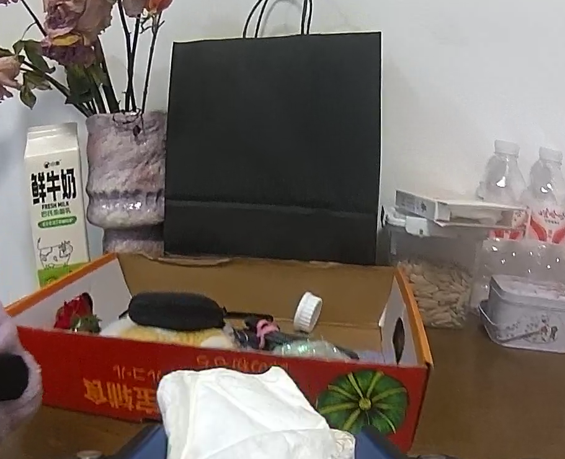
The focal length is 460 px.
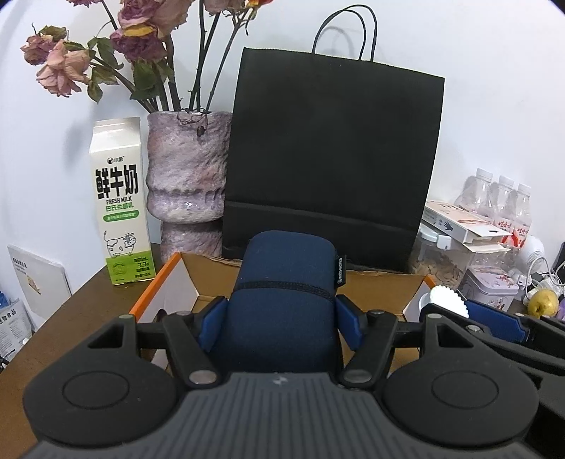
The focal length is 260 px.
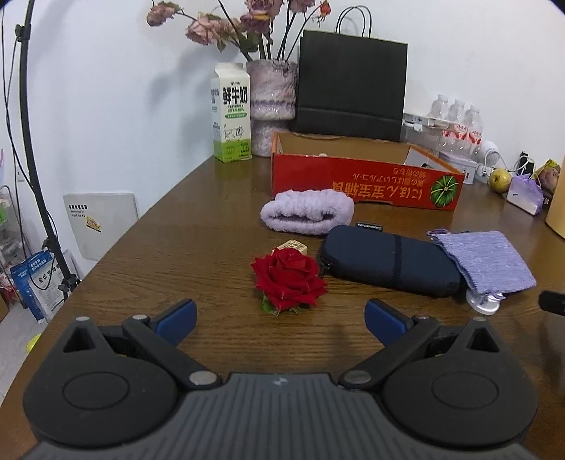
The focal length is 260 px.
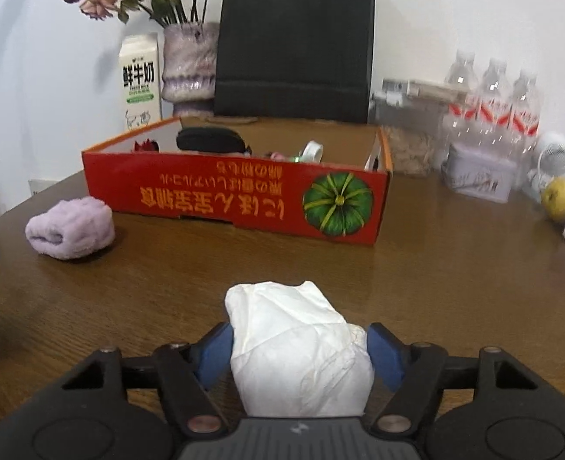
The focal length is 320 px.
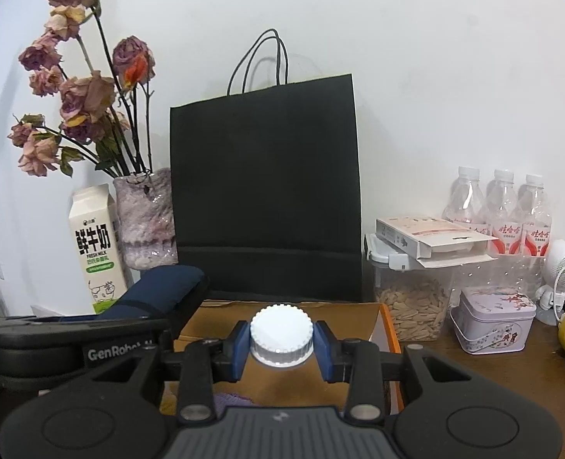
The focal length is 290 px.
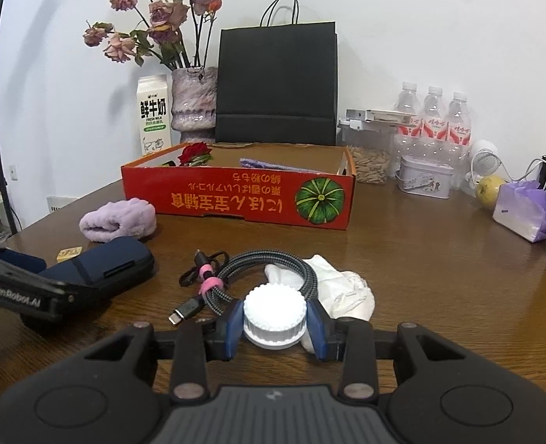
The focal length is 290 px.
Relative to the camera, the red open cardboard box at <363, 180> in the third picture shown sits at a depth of 14.6 in.
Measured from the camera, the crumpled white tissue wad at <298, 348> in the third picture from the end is 4.9 in away.
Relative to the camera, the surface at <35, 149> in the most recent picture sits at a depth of 37.5 in.
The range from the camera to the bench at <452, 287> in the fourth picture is 8.9 in.
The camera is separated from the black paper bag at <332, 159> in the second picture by 11.7 in.
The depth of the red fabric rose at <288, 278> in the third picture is 7.7 in.
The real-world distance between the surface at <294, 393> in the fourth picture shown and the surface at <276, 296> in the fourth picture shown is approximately 2.1 in.
